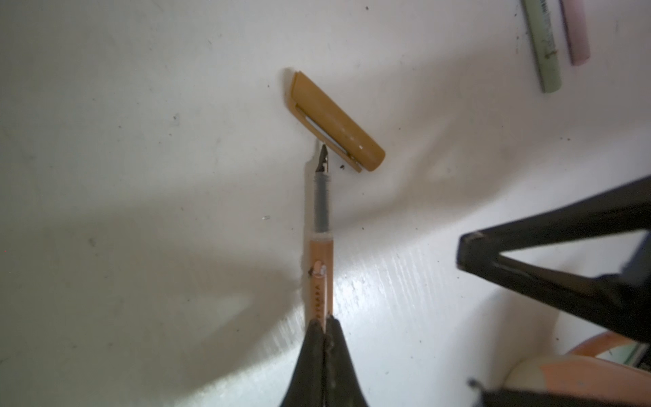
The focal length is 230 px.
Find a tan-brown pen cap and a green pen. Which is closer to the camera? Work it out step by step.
Tan-brown pen cap: pixel (310, 103), depth ~ 10.6 cm
Green pen: pixel (548, 58), depth ~ 17.6 cm
Depths: 10.6 < 17.6
Closer: tan-brown pen cap
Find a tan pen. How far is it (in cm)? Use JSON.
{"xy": [322, 235], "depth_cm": 11.6}
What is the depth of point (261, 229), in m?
0.107
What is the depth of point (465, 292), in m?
0.154
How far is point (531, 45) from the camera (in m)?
0.181
